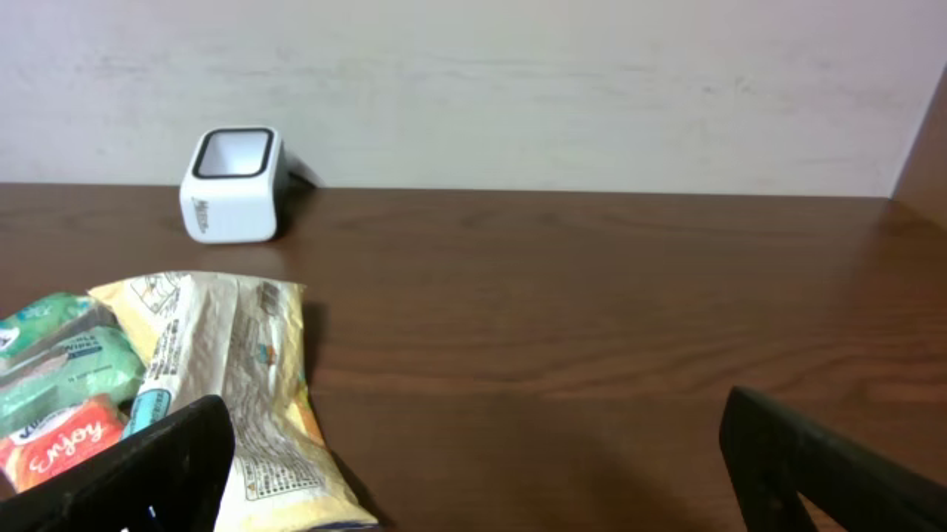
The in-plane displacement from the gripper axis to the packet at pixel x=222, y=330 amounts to 0.139 m left and 0.074 m down.
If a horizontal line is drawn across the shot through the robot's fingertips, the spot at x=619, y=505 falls below it.
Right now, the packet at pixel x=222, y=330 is 0.222 m from the gripper tips.
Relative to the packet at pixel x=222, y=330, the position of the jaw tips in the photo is lower.
